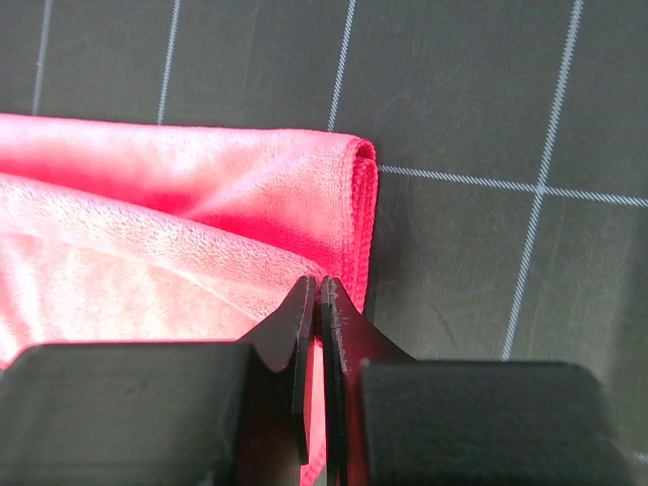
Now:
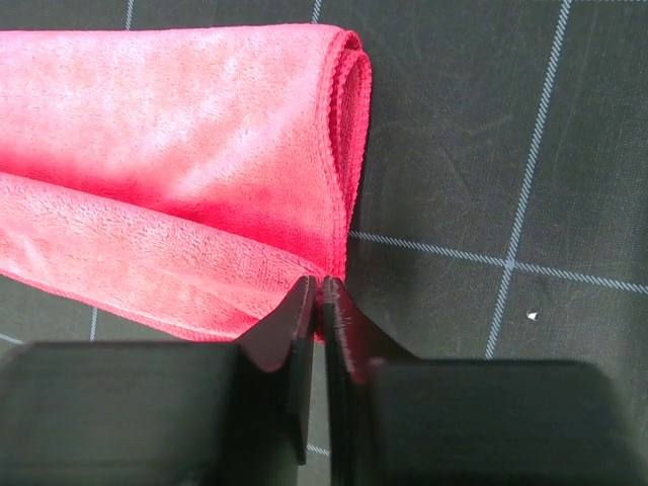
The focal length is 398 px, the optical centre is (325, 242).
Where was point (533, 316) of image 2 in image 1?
hidden
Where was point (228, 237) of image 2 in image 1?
moved
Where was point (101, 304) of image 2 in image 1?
hidden
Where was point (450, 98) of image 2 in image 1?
[440, 266]
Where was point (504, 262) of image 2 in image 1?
hidden
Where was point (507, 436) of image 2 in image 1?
on the gripper
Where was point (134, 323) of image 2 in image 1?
hidden
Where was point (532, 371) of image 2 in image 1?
on the gripper
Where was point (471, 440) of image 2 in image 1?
on the gripper
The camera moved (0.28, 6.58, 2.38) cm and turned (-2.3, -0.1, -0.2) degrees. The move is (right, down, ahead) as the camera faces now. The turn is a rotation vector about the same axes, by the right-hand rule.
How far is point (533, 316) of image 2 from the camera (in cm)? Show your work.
Same point in image 1: hidden, so can't triangulate
Depth ~ 16.3 cm
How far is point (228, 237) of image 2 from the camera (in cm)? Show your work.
Same point in image 1: it moved, so can't triangulate
Depth ~ 16.1 cm
